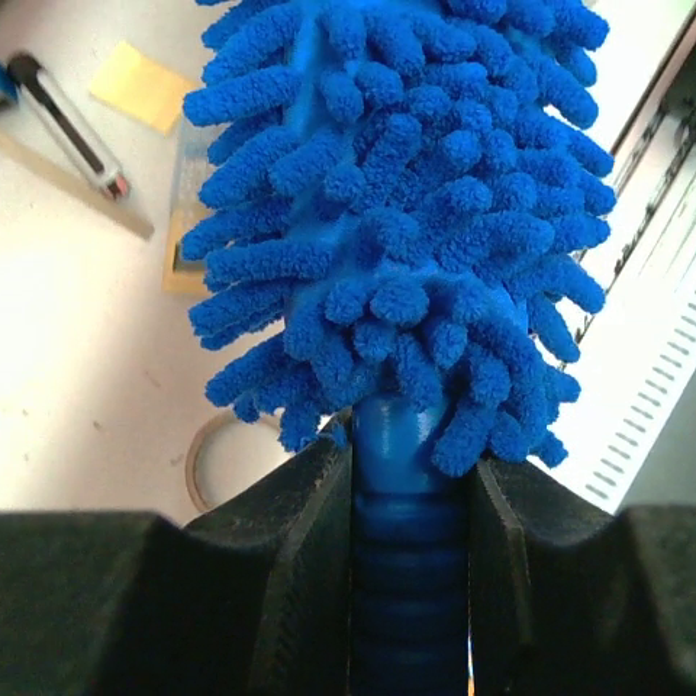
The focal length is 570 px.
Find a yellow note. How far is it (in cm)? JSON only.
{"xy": [141, 87], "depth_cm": 47.6}
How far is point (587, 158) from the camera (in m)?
0.122
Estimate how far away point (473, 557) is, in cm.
10.5
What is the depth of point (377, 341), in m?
0.102
